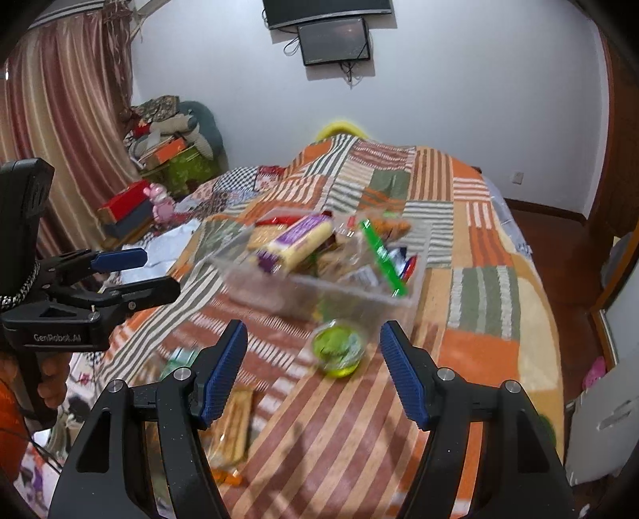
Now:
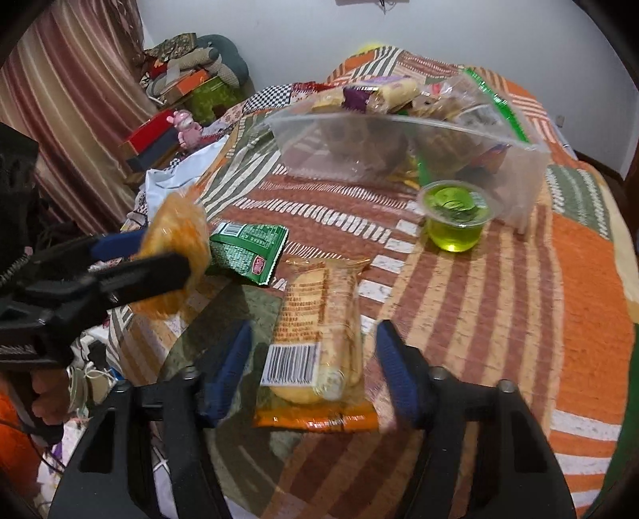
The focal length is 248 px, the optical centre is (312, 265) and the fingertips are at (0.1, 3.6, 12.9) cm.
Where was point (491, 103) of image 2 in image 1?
[372, 261]
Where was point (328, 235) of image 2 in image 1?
[248, 361]
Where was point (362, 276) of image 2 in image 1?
[264, 394]
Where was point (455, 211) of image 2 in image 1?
[330, 355]
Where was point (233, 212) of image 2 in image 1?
[189, 327]
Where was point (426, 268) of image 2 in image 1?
[309, 390]
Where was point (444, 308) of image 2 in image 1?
[312, 421]
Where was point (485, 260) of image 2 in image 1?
[359, 382]
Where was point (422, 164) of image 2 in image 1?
[324, 304]
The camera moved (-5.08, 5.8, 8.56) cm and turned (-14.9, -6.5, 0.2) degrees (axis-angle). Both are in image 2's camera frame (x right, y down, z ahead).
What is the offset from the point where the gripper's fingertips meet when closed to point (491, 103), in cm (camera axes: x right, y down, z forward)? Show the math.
Match in image 1: (372, 261)
Lens distortion: too large to triangulate
Depth by eye ≈ 11.2 cm
Right of the camera ≈ 12.8 cm
Down from the camera ≈ -11.6 cm
From the fingertips = (right, down, depth) - fingertips = (12.8, -11.6, 11.2) - (0.1, 3.6, 12.9) = (12.7, -15.2, -1.7) cm
Is that point where the fingertips would close? no
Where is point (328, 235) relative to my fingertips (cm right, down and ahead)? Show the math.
Match in image 1: (248, 361)
Lens distortion: too large to triangulate
Depth by eye ≈ 19.1 cm
Right of the camera = (x - centre x) * depth / focal length = (328 - 312) * 19.1 / 248 = 1.2 cm
Down from the camera = (y - centre y) * depth / focal length = (235 - 265) * 19.1 / 248 = -2.3 cm
From the fingertips = (right, down, depth) - fingertips = (1.2, -2.3, 19.1) - (0.1, 3.6, 12.9) = (1.1, -5.9, 6.2) cm
Is that point where the fingertips would close? no
